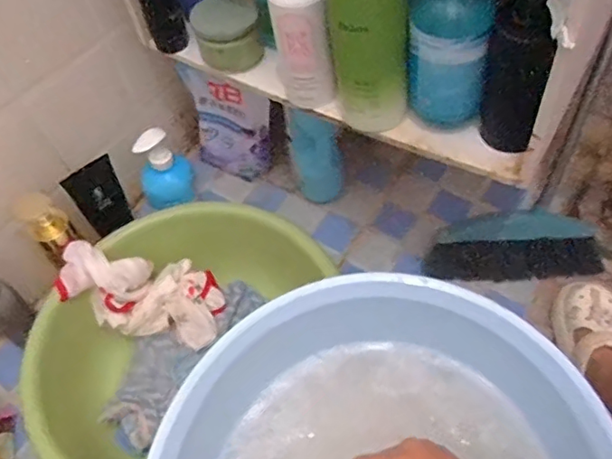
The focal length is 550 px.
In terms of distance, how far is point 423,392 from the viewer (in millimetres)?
567

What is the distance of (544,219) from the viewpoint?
2.937ft

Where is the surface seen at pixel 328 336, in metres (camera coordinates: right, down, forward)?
(0.027, 0.119, 0.618)

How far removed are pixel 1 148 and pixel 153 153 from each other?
0.717ft

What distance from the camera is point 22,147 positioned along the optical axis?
2.510ft

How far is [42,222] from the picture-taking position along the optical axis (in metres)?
0.82

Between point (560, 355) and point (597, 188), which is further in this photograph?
point (597, 188)

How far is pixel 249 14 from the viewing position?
2.295ft

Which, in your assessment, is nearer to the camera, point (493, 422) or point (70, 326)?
point (493, 422)

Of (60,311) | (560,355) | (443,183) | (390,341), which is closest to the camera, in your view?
(560,355)

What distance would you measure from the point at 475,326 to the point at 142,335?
511mm

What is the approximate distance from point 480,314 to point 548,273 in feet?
1.42

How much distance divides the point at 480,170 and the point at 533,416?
0.832ft

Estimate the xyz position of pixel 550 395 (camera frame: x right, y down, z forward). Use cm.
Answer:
(22.6, 15.2, 49.9)

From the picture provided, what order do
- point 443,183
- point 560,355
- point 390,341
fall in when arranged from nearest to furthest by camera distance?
point 560,355
point 390,341
point 443,183

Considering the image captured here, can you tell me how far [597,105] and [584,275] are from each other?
0.32m

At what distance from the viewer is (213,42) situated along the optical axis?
70.5cm

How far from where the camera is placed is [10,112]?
0.74 metres

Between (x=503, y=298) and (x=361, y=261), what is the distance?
0.791 ft

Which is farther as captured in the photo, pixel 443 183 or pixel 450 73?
pixel 443 183

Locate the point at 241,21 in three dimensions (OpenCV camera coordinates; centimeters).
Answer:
(-8.2, -27.2, 70.1)

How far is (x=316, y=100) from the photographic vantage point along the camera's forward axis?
0.65 meters

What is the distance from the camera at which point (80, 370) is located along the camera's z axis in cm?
78.9
